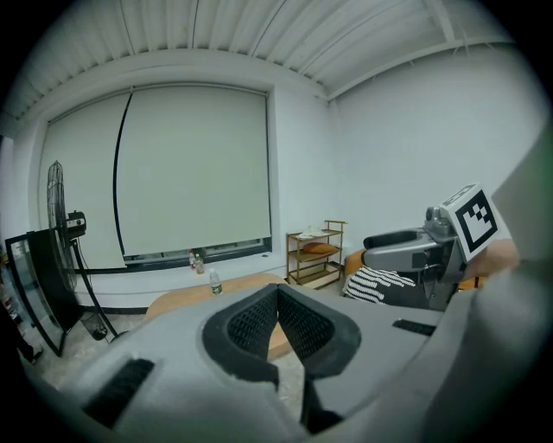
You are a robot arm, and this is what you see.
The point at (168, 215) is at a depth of one hundred ten centimetres.
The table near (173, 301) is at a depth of sixty-seven centimetres.
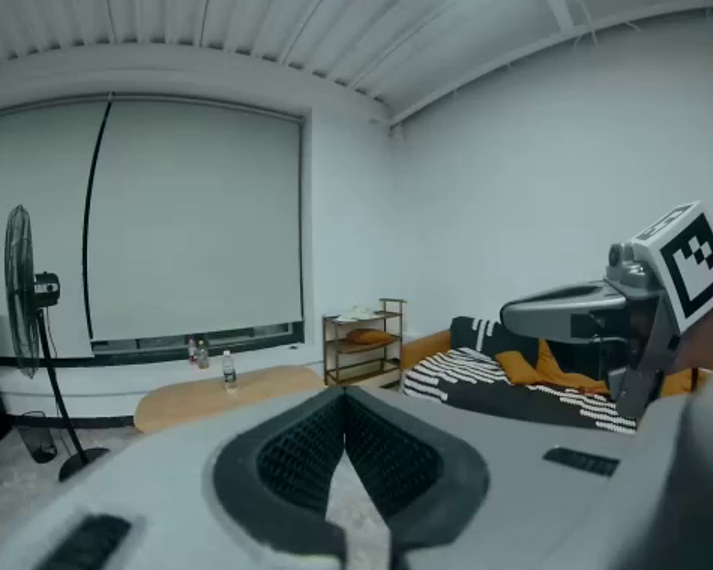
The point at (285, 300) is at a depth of one hundred ninety-four centimetres.
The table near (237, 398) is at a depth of one hundred two centimetres.
